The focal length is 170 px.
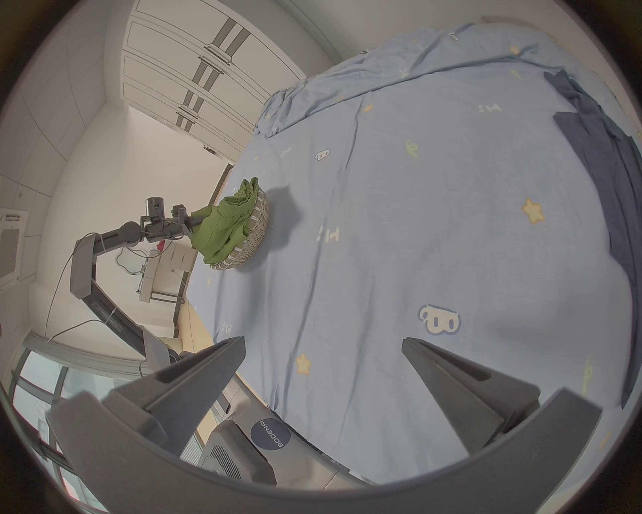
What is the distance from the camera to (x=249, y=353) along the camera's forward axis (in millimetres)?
365

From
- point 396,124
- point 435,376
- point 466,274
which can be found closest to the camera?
point 435,376

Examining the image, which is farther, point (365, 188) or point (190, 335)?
point (190, 335)

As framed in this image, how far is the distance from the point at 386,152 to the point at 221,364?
39.4cm

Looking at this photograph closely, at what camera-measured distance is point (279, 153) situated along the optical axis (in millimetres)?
609

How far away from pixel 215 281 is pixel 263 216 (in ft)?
1.185

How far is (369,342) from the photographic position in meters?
0.225

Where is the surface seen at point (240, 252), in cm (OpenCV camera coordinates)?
(-19.5, -1.3, 40.0)

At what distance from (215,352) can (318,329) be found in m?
0.238

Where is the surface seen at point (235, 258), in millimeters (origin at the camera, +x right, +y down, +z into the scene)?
(-211, 2, 404)

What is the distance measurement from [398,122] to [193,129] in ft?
7.228

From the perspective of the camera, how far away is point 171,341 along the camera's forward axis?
2.018 m

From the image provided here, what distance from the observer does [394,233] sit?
252 mm

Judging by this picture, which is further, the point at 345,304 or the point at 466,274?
the point at 345,304

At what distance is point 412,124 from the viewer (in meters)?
0.281

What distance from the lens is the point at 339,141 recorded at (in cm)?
40.2

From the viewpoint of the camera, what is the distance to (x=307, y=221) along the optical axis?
1.230 feet

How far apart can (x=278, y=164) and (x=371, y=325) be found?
592 mm

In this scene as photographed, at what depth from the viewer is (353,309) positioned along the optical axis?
0.255 m

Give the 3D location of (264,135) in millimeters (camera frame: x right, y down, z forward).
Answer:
(-292, -637, 767)

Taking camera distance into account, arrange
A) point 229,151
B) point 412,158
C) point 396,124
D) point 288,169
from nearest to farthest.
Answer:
point 412,158
point 396,124
point 288,169
point 229,151

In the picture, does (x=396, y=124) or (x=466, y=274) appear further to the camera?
(x=396, y=124)

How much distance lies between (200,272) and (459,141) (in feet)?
3.397
